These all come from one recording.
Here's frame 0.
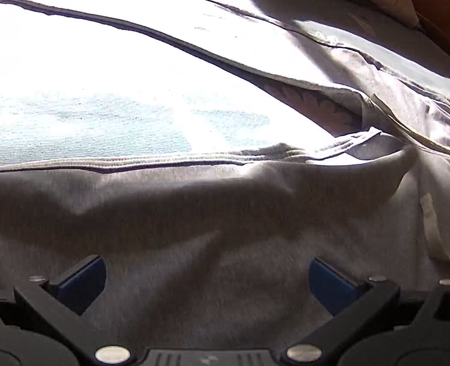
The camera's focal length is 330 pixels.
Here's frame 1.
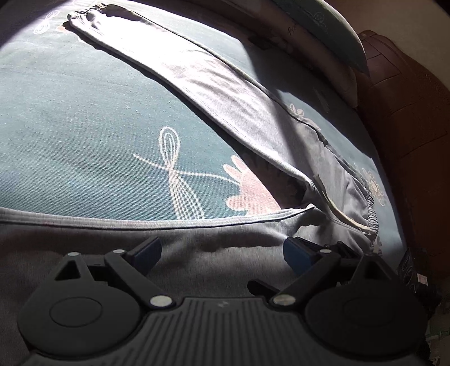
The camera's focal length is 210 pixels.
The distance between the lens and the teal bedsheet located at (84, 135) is 18.6 cm.
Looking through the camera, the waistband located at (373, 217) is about 43.6 cm away.
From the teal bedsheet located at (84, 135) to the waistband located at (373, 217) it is 60.6 cm.
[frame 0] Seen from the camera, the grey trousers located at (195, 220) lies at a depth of 21.4 cm.
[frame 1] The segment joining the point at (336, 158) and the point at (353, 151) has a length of 23.2 cm.
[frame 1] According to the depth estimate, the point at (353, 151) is 62.1 cm from the camera.
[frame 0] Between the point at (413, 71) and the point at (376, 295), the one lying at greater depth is the point at (413, 71).
